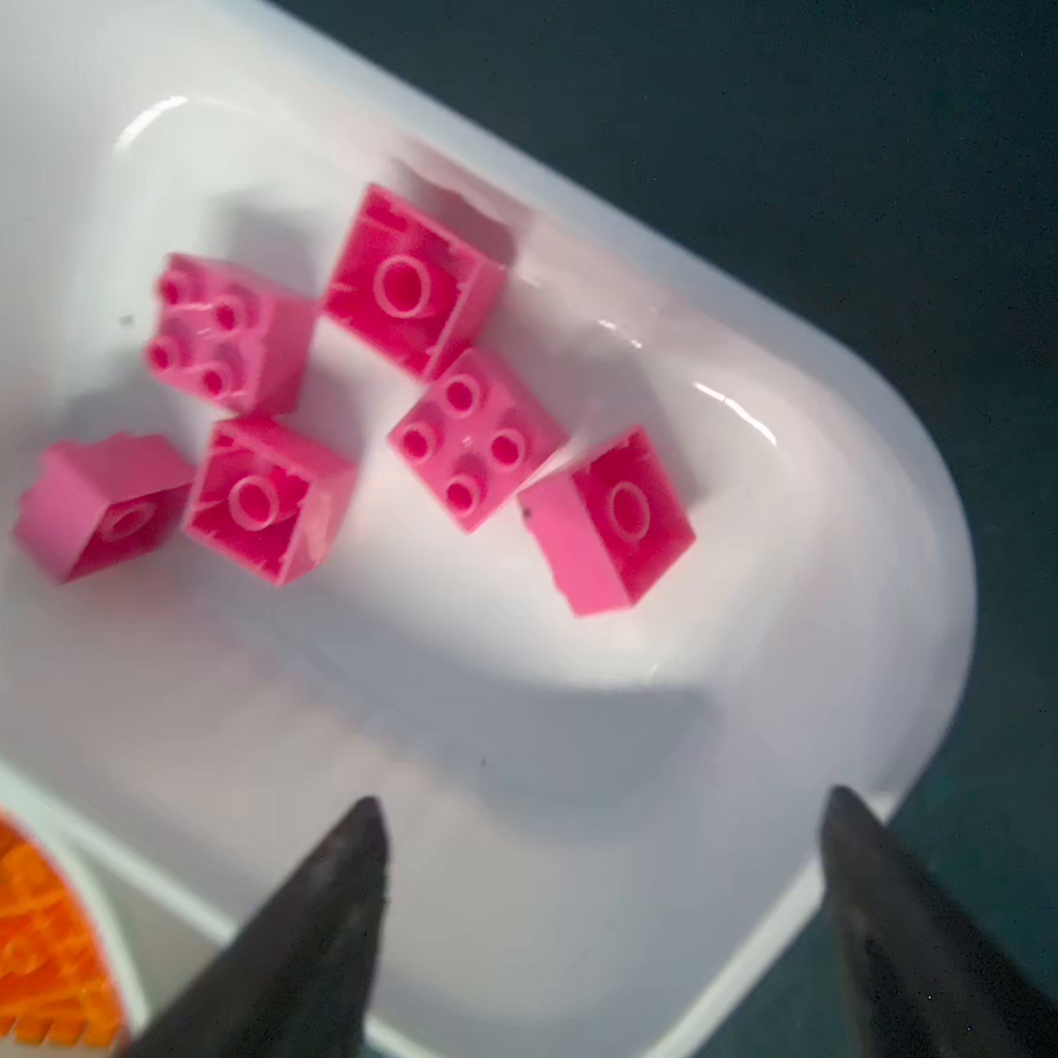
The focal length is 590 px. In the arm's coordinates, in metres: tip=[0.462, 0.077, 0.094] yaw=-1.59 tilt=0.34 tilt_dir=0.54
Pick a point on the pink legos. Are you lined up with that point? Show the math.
Pink legos: at (464, 439)
Going straight down, the gripper lands at: (632, 634)
Gap right in the image: about -0.038 m
Gap up in the image: about 0.052 m
Image right, in the arm's axes = (cos(yaw), sin(yaw)) = (cos(-1.59), sin(-1.59)) = (-0.019, -1.000)
Image up, in the arm's axes = (-sin(yaw), cos(yaw)) = (1.000, -0.019)
Move = gap right * image right + gap up * image up = -0.038 * (-0.019, -1.000) + 0.052 * (1.000, -0.019) = (0.053, 0.037) m
New position = tip + move = (0.462, 0.077) + (0.053, 0.037) = (0.515, 0.114) m
Length of the move = sqrt(0.053^2 + 0.037^2) = 0.065 m
Lined up (within 0.02 m)? 0.065 >= 0.02, so no
